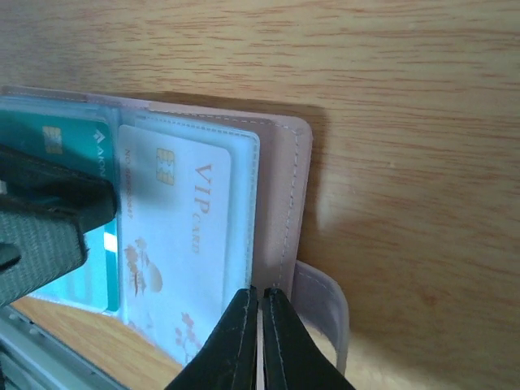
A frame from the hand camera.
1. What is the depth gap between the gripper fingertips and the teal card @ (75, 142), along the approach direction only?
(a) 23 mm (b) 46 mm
b
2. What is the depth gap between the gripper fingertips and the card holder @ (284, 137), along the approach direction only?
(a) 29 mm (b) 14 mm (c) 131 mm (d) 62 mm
b
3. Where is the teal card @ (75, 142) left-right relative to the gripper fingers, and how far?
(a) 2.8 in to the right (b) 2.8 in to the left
b
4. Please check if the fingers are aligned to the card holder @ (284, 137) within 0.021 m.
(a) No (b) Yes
a
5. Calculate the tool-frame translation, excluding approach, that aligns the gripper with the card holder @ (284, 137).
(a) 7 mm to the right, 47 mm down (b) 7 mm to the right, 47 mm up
b
